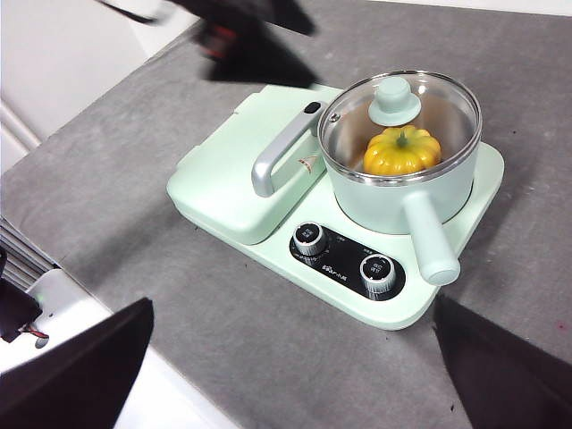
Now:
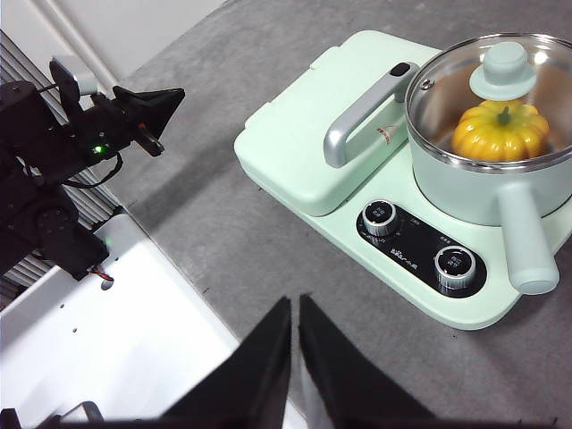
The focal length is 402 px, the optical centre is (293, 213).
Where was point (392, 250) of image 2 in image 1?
[324, 266]
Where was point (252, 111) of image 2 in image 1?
[182, 155]
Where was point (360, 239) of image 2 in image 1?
[294, 261]
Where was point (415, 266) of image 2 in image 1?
[344, 278]
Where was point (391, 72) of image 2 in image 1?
[305, 110]
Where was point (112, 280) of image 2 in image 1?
[47, 337]
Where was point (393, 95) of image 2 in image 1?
[309, 129]
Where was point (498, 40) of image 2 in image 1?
[387, 78]
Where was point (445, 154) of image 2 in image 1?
[357, 174]
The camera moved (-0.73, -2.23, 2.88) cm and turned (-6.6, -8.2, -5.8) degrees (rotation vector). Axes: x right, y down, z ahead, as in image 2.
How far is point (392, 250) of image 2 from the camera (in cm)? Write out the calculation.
In image 1: (324, 266)
Lens distortion: small
Without the rotation = (324, 266) rotated by (6.6, 8.2, 5.8) degrees = (379, 226)
Disparity in y = 226 − 250 = -24 px
Pixels from centre = 226 − 213 = 13 px
Depth = (focal length × move down − pixels from centre × move ahead) ÷ disparity = (402 × (-2.23) − 13 × 2.88) ÷ (-24) = (-896.46 − 37.44) ÷ (-24) = -933.9 ÷ (-24) = 38.9 cm
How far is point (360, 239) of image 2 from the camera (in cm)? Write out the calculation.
In image 1: (294, 261)
Lens distortion: small
Without the rotation = (294, 261) rotated by (6.6, 8.2, 5.8) degrees = (349, 217)
Disparity in y = 217 − 239 = -22 px
Pixels from centre = 217 − 213 = 4 px
Depth = (focal length × move down − pixels from centre × move ahead) ÷ disparity = (402 × (-2.23) − 4 × 2.88) ÷ (-22) = (-896.46 − 11.52) ÷ (-22) = -907.98 ÷ (-22) = 41.3 cm
